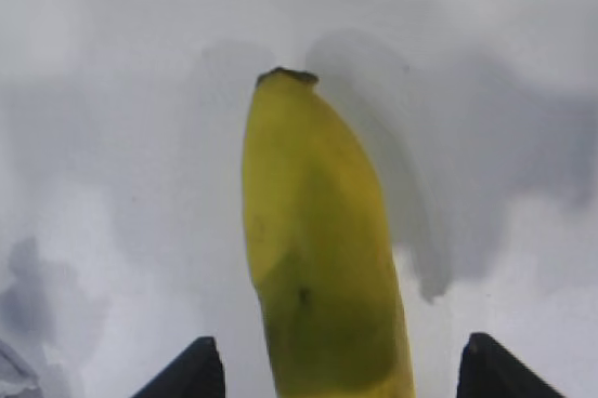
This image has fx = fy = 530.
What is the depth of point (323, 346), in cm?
11.5
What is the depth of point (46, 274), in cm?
15.6
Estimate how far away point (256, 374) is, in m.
0.161
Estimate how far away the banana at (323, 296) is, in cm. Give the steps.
Actual size ≈ 3.1 cm
Endpoints: (261, 307), (396, 284)
Size in the image = √((396 − 261)² + (307 − 284)²) = 137 px
Depth = focal length × actual size ÷ size in the image = 530 × 3.1 ÷ 137 = 12.0 cm
